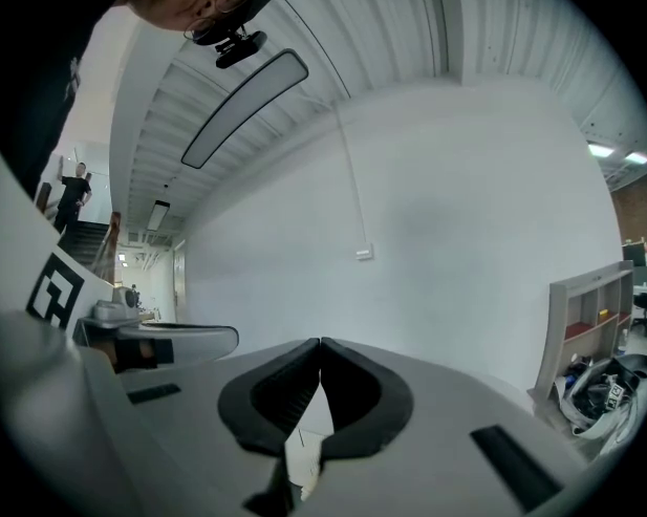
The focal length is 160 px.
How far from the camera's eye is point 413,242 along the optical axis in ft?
2.49

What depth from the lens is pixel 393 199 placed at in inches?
32.20

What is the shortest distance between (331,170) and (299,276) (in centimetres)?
77.2

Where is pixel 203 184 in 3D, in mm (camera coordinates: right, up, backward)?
(-1680, 1053, -1785)

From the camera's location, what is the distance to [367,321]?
83.9 centimetres

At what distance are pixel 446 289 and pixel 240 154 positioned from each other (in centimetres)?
216.8

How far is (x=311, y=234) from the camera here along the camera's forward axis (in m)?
1.05

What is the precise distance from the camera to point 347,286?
2.992 ft

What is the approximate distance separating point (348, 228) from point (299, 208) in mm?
418

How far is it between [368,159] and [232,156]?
1528mm

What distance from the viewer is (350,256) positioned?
918 millimetres

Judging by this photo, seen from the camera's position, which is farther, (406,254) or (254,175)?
(254,175)

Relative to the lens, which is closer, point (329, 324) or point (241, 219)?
point (329, 324)

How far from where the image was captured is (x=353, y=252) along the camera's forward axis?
91.1cm

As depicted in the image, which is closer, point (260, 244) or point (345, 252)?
point (345, 252)

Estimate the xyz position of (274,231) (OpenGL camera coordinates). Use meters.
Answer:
(-0.394, 0.219, -1.223)

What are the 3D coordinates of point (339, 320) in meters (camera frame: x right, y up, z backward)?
(0.096, -0.373, -0.917)

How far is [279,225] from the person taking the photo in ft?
3.94

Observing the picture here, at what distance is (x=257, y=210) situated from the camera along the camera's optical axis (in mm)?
1343

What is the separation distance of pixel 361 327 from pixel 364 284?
9.78 inches

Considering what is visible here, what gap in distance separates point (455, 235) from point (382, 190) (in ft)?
1.53
